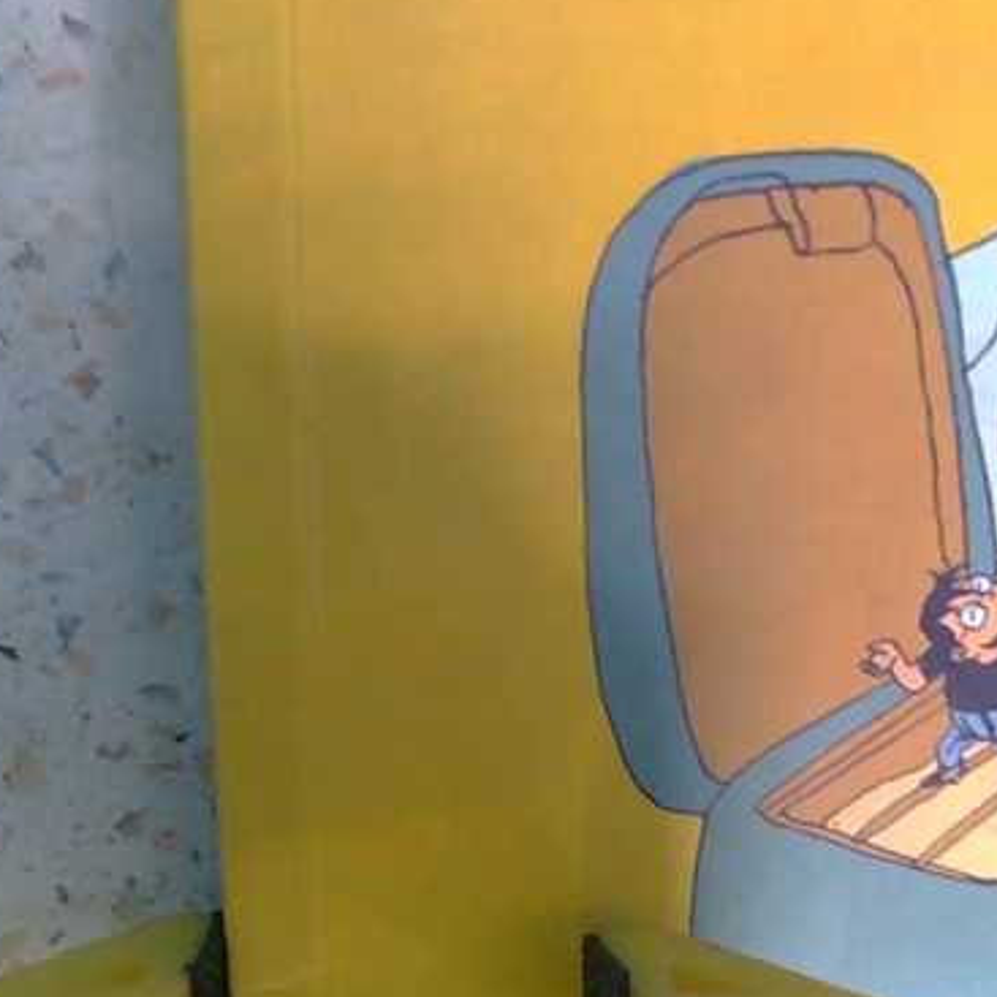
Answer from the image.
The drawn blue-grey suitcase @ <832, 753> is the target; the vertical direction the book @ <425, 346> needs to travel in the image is down.
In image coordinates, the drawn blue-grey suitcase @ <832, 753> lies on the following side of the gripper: right.
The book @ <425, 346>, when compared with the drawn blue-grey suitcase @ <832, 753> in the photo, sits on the left.
